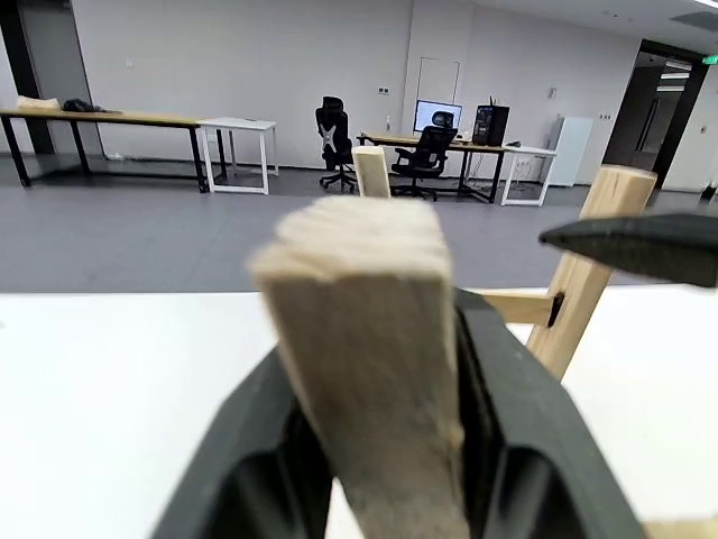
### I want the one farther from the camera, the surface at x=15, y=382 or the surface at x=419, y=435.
the surface at x=15, y=382

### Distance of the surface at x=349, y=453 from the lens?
approximately 0.065m

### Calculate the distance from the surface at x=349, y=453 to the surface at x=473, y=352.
approximately 0.030m

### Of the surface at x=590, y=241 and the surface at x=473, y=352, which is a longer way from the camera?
the surface at x=590, y=241

